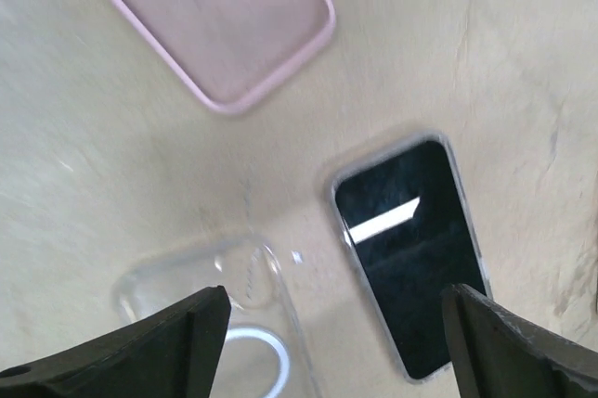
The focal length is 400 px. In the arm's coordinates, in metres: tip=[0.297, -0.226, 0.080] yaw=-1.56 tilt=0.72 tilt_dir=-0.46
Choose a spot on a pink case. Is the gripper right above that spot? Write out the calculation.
Pink case: pixel (228, 47)
Spot straight below the gripper: (293, 248)
Error right in the picture: about -0.029 m
Error up in the picture: about 0.096 m
Picture right, in the arm's axes = (cos(yaw), sin(yaw)) = (cos(-1.56), sin(-1.56)) = (0.011, -1.000)
Picture up, in the arm's axes = (-sin(yaw), cos(yaw)) = (1.000, 0.011)
Move = error right * picture right + error up * picture up = -0.029 * (0.011, -1.000) + 0.096 * (1.000, 0.011) = (0.096, 0.030) m
Target = tip + move = (0.297, -0.226) + (0.096, 0.030) = (0.393, -0.196) m
Distance to move = sqrt(0.096^2 + 0.030^2) = 0.101 m
Lined up (within 0.02 m)? 0.101 >= 0.02, so no
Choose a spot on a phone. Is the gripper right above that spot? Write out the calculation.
Phone: pixel (408, 255)
Spot straight below the gripper: (293, 248)
Error right in the picture: about 0.064 m
Error up in the picture: about -0.008 m
Picture right, in the arm's axes = (cos(yaw), sin(yaw)) = (cos(-1.56), sin(-1.56)) = (0.011, -1.000)
Picture up, in the arm's axes = (-sin(yaw), cos(yaw)) = (1.000, 0.011)
Move = error right * picture right + error up * picture up = 0.064 * (0.011, -1.000) + (-0.008) * (1.000, 0.011) = (-0.007, -0.064) m
Target = tip + move = (0.297, -0.226) + (-0.007, -0.064) = (0.290, -0.290) m
Distance to move = sqrt((-0.007)^2 + (-0.064)^2) = 0.064 m
Lined up (within 0.02 m)? 0.064 >= 0.02, so no
